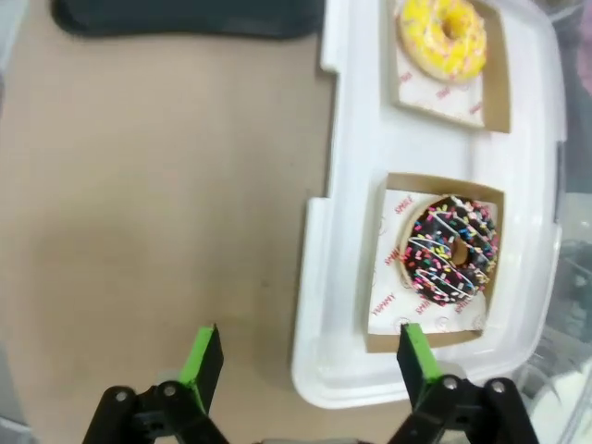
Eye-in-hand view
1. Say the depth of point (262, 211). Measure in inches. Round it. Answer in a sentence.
The camera is separated from point (262, 211) by 8 in.
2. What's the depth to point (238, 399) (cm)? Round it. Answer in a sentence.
The z-distance from the camera to point (238, 399) is 23 cm.
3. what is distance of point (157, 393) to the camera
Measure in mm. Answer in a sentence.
Point (157, 393) is at a depth of 90 mm.
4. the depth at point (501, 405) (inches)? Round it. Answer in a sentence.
Point (501, 405) lies at roughly 3 in from the camera.
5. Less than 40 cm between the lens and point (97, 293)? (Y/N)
Y.
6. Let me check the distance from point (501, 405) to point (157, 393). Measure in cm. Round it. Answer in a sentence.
From point (501, 405) to point (157, 393) it is 10 cm.
